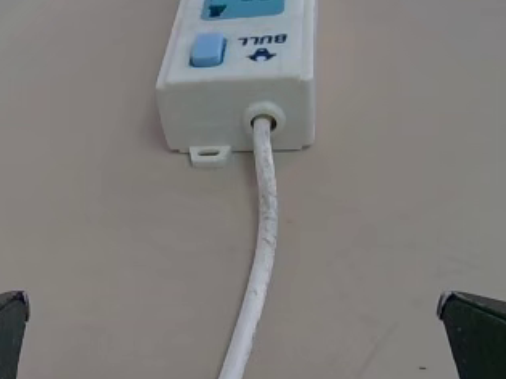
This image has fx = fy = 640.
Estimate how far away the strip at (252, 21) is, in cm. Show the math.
True size ≈ 5.3 cm
Edges: (175, 20), (314, 22)
Size in the image = √((314 − 175)² + (22 − 20)²) = 139 px
Distance = focal length × true size / size in the image = 640 × 5.3 / 139 = 24.4 cm
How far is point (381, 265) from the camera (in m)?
0.192
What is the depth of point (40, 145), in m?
0.261
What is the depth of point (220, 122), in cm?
22.8
